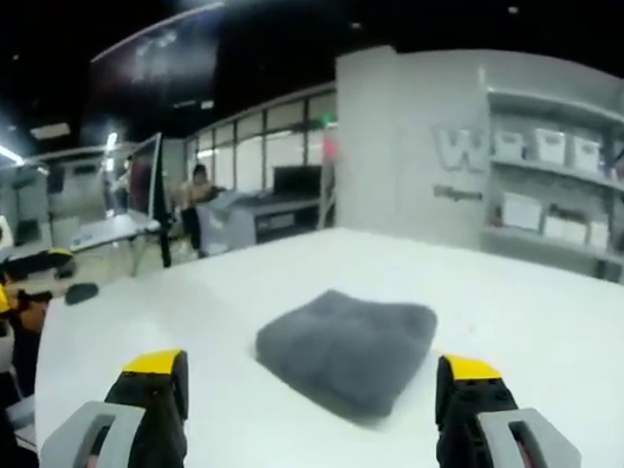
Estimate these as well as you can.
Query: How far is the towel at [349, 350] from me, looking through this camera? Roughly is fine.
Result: 0.26 m.
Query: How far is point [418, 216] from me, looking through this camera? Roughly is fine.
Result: 2.54 m.
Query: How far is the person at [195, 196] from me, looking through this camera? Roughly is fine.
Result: 2.84 m.
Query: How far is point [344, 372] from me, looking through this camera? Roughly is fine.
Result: 0.23 m.
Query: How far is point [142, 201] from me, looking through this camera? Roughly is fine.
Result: 0.59 m.
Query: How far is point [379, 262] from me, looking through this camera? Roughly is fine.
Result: 0.71 m.
